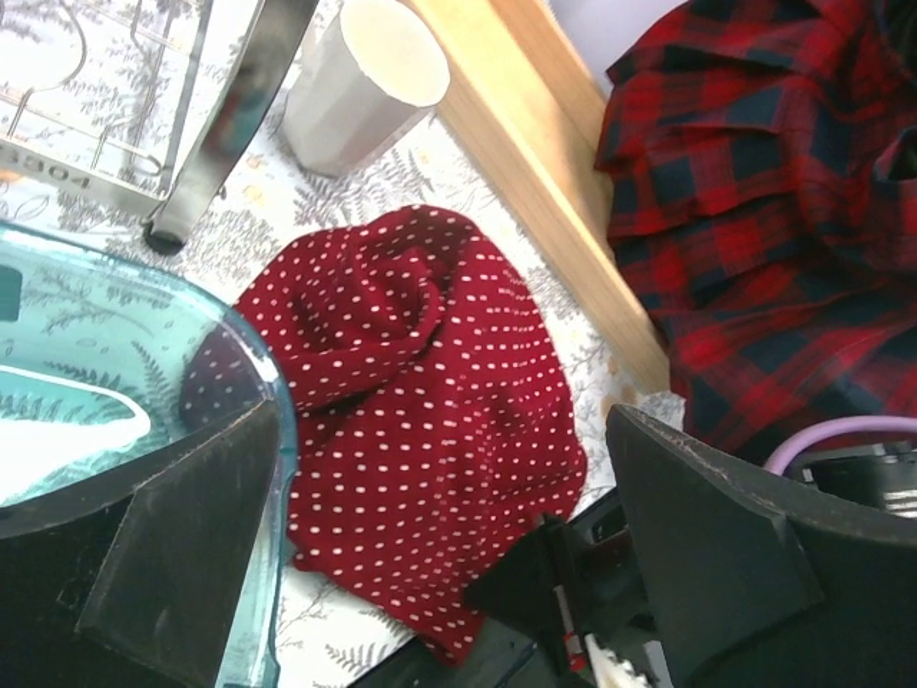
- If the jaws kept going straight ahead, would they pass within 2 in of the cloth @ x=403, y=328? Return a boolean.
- False
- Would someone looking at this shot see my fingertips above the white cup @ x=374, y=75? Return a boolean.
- False.
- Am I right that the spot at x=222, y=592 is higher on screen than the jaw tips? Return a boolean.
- False.
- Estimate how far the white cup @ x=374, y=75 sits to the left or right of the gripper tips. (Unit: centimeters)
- Left: 4.7 cm.
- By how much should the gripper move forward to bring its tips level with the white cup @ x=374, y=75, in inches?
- 11.2 in.
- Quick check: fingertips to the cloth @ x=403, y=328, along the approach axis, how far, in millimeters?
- 136 mm.
